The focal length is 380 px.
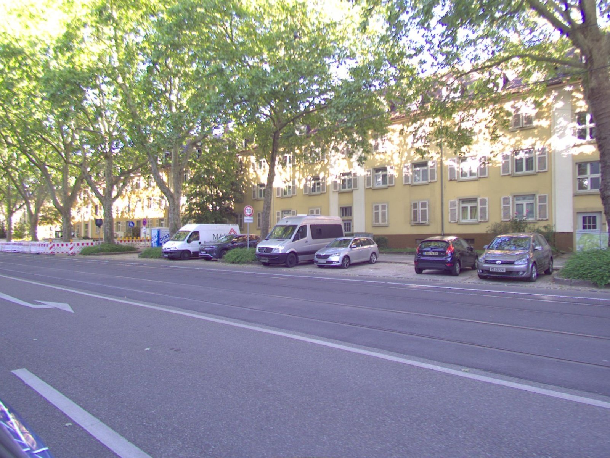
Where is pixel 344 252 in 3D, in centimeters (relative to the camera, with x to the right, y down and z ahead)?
(186, 109, 1793)

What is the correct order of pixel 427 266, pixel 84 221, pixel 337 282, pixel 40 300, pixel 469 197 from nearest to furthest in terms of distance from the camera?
pixel 40 300, pixel 337 282, pixel 427 266, pixel 469 197, pixel 84 221

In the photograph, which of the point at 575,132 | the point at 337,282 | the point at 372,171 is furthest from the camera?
the point at 372,171

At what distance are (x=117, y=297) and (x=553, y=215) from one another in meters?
24.2

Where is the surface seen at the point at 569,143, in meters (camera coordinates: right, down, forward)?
(15.76, -4.97, 22.42)

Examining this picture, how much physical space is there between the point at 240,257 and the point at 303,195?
1557 cm

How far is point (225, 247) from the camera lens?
23.5m

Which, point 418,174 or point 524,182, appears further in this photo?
point 418,174

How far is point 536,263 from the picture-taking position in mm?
12507

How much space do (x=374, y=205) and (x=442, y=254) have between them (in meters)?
16.9

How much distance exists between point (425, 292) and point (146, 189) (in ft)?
166

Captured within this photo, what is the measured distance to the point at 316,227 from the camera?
67.7ft

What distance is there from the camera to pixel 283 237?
1918 cm

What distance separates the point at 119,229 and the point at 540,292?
59495 millimetres

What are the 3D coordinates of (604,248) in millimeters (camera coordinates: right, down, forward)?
(11293, 724, 14158)

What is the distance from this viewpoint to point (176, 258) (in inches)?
974

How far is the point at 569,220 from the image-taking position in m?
22.3

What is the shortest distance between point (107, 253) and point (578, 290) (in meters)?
34.2

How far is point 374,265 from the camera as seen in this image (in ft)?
63.8

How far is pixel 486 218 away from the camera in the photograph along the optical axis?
25.4 m

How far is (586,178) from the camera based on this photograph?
2203 cm

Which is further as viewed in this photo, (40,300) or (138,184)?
(138,184)

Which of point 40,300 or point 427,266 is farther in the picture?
point 427,266
